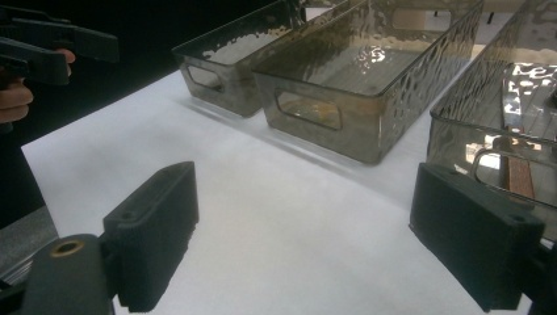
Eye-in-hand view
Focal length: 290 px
1. how about point (304,142), is it farther than 47cm from the camera
Nope
2. Is point (76,227) in front of point (275,299), as seen from the camera?
Nope
3. How far off is point (254,131) from whoever took this picture?
35.8cm
4. What's the depth of point (154,43) in this frame?
108.7cm
5. What's the distance from my viewpoint to point (217,58)?
46.8cm
